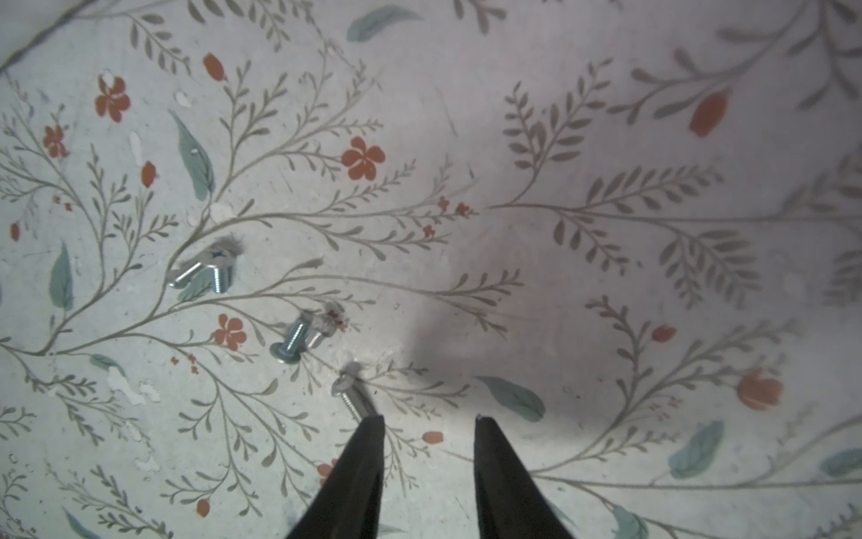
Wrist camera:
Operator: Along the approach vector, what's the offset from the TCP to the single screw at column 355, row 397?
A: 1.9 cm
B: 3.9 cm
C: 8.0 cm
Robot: A
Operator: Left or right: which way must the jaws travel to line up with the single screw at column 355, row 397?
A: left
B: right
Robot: A
